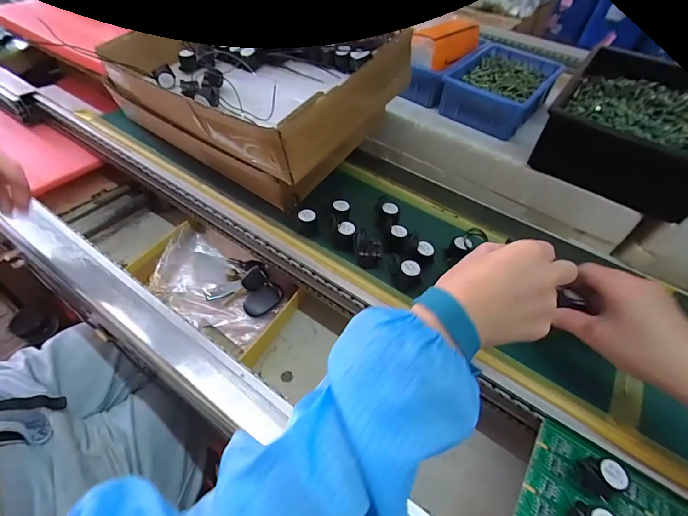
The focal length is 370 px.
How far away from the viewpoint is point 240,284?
1.693 ft

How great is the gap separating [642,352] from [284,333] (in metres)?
0.38

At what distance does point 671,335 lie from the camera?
272mm

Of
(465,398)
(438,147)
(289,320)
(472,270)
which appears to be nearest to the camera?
(465,398)

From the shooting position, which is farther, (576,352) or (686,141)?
(686,141)

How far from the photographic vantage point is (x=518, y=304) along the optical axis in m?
0.24

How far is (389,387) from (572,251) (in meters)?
0.36

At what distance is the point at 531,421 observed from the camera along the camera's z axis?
354mm

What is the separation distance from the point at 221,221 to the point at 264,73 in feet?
0.78

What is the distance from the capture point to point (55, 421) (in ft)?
1.39

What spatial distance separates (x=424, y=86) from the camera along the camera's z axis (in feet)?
1.93

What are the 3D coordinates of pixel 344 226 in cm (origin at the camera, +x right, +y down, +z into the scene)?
(0.0, -3.7, 43.4)

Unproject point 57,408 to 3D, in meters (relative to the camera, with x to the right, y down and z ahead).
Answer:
(-0.337, 0.177, 0.432)

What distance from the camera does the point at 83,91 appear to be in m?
0.78

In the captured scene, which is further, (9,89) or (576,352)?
(9,89)

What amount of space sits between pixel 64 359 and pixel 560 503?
1.941ft

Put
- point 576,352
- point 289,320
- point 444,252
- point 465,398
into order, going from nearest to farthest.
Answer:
point 465,398, point 576,352, point 444,252, point 289,320

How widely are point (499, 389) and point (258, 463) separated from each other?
26.3cm

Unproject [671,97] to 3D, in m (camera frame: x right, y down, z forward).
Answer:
(0.510, -0.250, 0.572)

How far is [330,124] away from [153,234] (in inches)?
15.12

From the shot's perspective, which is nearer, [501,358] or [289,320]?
[501,358]

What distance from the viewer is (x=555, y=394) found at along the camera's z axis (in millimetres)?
347

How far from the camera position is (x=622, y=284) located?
300mm
